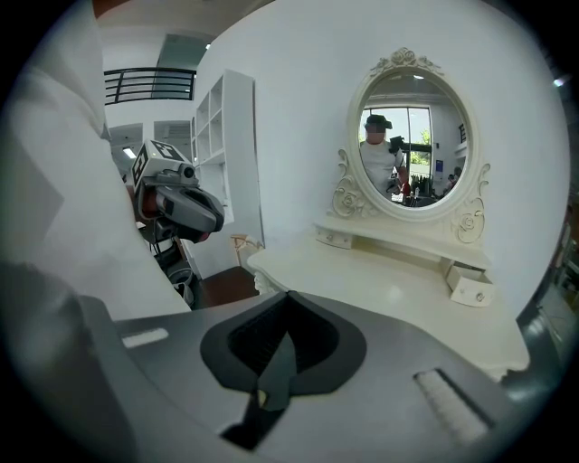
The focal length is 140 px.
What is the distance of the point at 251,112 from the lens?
0.824 m

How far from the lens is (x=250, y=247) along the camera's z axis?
2.973ft

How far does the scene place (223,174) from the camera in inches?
53.02

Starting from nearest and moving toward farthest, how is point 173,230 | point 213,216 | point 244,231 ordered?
point 213,216
point 173,230
point 244,231

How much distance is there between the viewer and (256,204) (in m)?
1.088

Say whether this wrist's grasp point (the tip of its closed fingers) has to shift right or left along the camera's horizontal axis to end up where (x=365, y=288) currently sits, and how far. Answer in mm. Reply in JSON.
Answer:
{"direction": "right", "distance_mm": 224}

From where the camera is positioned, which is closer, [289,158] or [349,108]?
[349,108]

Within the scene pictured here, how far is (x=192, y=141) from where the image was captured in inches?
47.11

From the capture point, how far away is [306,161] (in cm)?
72.3

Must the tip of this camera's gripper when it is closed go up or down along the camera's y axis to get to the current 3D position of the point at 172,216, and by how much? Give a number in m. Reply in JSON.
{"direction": "up", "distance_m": 0.069}

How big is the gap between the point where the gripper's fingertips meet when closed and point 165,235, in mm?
206

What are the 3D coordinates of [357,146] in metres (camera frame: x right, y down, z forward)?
(0.291, -0.360, 0.501)

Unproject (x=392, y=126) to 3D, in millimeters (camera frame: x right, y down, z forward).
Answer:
(418, -424, 401)

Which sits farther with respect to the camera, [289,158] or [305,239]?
[289,158]

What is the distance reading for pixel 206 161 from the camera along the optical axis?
1.062 metres

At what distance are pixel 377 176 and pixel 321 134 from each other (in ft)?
1.160

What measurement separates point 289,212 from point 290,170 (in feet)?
0.929

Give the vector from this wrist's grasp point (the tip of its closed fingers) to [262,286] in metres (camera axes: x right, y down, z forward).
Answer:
(-0.106, 0.181, 0.426)

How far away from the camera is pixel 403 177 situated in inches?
17.58

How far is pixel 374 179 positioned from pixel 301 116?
535 millimetres

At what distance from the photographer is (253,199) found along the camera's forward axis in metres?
1.057

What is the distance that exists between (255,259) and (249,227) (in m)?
0.625

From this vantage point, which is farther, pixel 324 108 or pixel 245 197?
pixel 245 197

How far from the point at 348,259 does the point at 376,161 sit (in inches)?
17.02

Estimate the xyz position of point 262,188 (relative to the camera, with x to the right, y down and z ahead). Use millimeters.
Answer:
(-217, -323, 1043)

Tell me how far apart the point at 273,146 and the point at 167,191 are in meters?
0.878

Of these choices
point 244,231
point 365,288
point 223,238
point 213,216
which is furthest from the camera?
point 244,231
